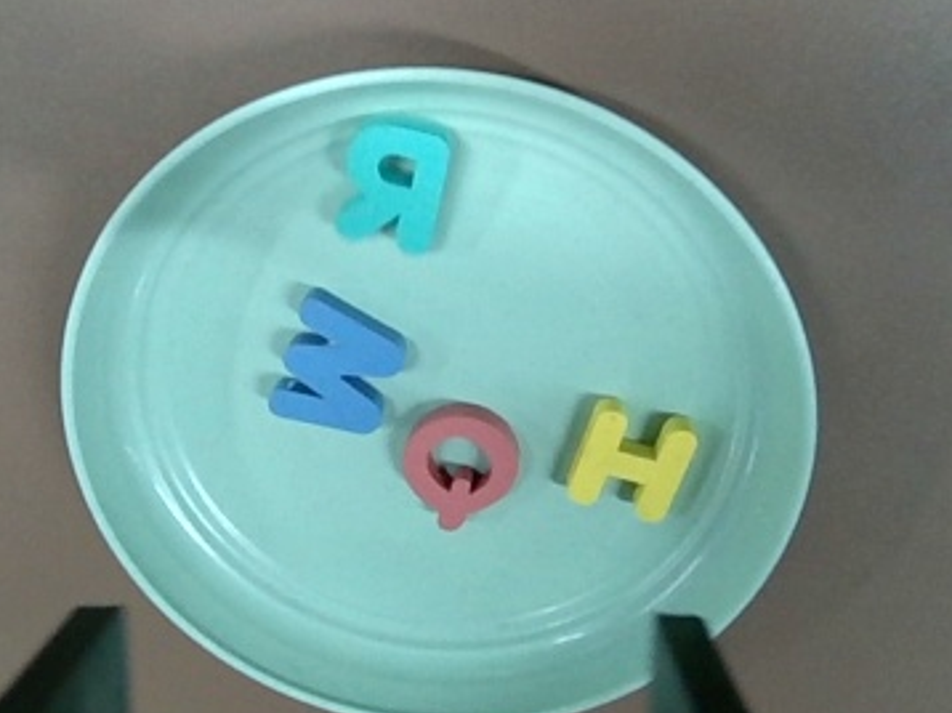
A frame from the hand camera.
Input: What's the hand-relative offset to the blue letter located at (355, 349)? Roughly is fine.
Output: left 17 mm / up 35 mm / forward 122 mm
Input: Is the mint green plate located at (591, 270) sitting left or right of the fingertips?
Output: right
Input: Forward distance along the approach axis, fingertips to the mint green plate? Roughly is fine.
Output: 117 mm
Input: Which direction along the image's vertical axis must the gripper shift to point at the mint green plate?
Output: up
